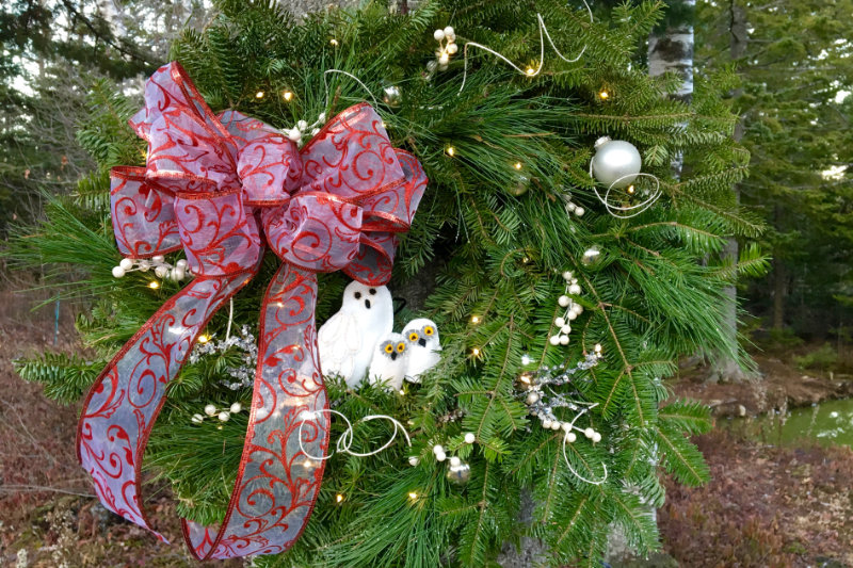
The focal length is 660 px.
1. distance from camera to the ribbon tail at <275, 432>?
about 0.628m
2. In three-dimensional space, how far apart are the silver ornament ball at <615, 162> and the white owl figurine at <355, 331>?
about 0.333m
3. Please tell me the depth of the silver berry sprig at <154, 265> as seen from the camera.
about 0.687m
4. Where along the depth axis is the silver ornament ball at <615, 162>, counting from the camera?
about 0.714m
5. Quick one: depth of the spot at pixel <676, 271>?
about 0.682m
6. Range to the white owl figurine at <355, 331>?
about 0.700m
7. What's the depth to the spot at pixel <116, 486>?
about 0.646m
